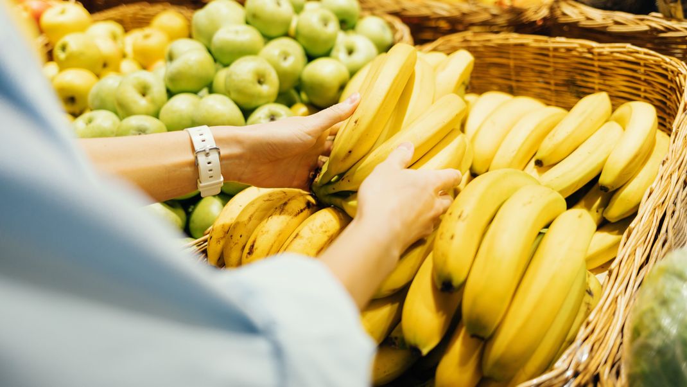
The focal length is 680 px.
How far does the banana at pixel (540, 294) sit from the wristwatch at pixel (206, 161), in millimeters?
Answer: About 347 millimeters.
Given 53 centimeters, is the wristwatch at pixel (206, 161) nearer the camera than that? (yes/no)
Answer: no
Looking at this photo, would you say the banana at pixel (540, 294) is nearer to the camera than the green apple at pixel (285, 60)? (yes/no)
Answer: yes
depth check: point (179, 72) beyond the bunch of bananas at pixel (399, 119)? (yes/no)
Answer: yes
